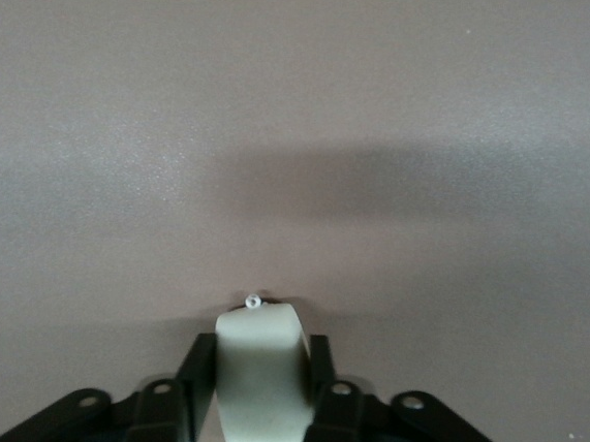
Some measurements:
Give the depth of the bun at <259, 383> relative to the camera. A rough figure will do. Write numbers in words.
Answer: Fourteen centimetres.
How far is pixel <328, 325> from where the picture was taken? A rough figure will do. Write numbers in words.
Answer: Eighteen centimetres.
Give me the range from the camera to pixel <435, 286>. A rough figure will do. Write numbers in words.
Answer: Eighteen centimetres.
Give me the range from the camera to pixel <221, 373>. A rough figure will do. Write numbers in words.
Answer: Fifteen centimetres.
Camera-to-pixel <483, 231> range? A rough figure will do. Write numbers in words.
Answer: Seventeen centimetres.
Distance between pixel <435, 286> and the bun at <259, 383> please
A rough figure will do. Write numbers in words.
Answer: Nine centimetres.
